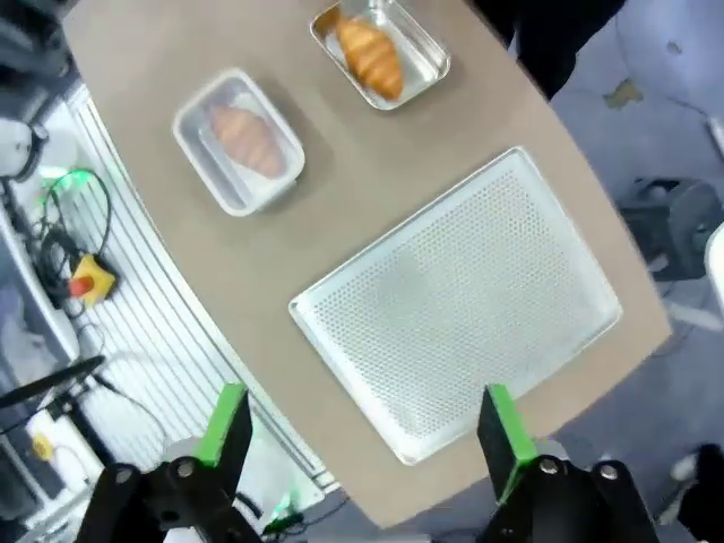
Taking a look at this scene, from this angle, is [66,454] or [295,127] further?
[66,454]

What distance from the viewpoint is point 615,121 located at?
1357 millimetres

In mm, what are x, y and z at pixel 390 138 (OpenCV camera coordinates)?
(38, -198, 555)

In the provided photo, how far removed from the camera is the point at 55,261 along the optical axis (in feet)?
2.460

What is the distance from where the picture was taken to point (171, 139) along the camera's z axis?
577 mm

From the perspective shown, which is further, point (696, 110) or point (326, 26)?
point (696, 110)

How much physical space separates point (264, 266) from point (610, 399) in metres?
1.533

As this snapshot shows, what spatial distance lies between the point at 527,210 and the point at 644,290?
24.1 centimetres

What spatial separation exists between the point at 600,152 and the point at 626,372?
1162mm

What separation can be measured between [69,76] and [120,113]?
165.6 centimetres

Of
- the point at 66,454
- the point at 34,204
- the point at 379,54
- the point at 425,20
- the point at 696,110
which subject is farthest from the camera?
the point at 696,110

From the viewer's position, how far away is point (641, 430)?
1434mm

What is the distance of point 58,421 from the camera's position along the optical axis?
74.0cm

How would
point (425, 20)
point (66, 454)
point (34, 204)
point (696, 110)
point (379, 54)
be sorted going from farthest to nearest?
point (696, 110)
point (66, 454)
point (34, 204)
point (425, 20)
point (379, 54)

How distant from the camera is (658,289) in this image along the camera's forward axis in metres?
1.369

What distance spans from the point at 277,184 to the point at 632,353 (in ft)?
1.965

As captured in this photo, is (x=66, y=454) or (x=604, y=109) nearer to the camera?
(x=66, y=454)

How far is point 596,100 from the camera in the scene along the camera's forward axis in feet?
4.443

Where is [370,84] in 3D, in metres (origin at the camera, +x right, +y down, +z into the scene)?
(0.010, -0.269, 0.524)

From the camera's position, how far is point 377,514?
60.9 centimetres

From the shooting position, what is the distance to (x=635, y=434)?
4.720 ft

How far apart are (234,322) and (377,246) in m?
0.242

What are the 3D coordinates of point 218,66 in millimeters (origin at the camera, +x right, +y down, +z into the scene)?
(-228, -335, 560)
